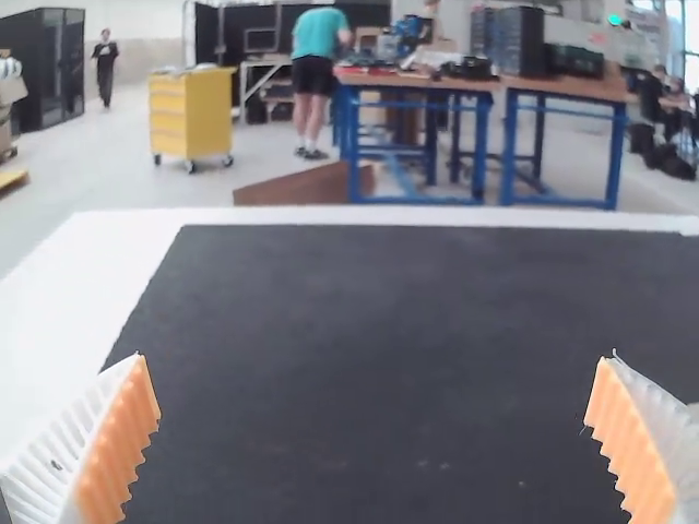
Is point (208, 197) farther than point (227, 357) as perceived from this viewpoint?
Yes

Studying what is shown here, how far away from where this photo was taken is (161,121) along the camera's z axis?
4.558 meters

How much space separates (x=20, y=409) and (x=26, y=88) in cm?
700.2

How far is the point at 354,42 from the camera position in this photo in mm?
4657

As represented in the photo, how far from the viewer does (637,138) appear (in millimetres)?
6028

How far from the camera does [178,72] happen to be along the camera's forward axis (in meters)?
4.312

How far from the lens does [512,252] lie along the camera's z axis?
88.6 centimetres

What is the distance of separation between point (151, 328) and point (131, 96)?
8820 millimetres

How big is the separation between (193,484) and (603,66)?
9.760 ft

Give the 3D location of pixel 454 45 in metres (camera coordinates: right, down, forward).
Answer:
(0.492, -1.428, 3.526)

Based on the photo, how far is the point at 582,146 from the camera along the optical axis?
605.6 centimetres

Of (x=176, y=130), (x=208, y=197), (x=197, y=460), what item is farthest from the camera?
(x=176, y=130)

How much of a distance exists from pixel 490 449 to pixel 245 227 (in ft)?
2.014

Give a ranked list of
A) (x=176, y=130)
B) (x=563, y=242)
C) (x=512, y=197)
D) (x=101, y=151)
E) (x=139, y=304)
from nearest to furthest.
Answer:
(x=139, y=304), (x=563, y=242), (x=512, y=197), (x=176, y=130), (x=101, y=151)

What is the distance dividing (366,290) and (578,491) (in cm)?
40.0

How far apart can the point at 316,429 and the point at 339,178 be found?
275.6cm

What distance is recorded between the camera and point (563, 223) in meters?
1.049

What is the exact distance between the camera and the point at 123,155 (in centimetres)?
531.3

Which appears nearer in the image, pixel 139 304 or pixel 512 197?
pixel 139 304

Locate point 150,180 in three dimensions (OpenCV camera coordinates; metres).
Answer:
(-1.758, -0.717, 4.355)

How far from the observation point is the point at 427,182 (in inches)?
163.96

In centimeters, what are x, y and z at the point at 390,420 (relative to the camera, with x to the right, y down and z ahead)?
(1.1, 12.1, 48.3)

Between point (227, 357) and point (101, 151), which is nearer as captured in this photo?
point (227, 357)
